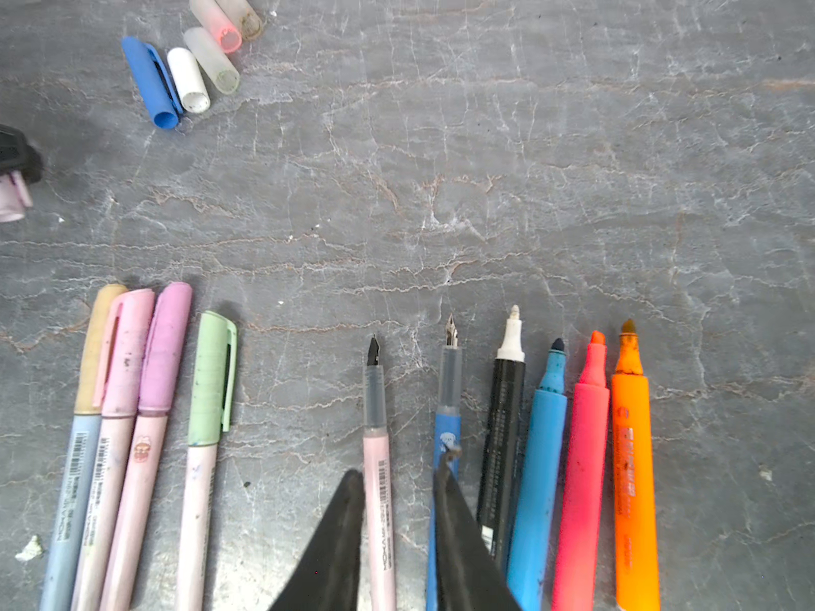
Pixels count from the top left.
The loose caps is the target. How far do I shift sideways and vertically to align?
11.9 cm left and 10.6 cm up, roughly.
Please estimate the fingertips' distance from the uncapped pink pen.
Something like 6.4 cm.
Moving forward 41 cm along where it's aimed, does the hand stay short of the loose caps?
No
